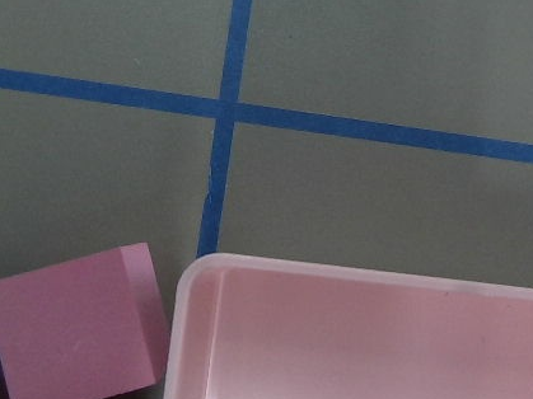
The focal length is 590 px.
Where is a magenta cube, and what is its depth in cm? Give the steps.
Position in the image: (78, 324)
Opposite edges: (0, 353), (161, 309)
Size in pixels = √((161 - 0)² + (353 - 309)²) = 167 px
Physical size ≈ 7.2 cm
Distance = focal length · physical size / size in pixels = 590 · 7.2 / 167 = 25.4 cm
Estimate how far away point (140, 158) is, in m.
0.306
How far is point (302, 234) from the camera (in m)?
0.311
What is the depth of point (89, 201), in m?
0.305
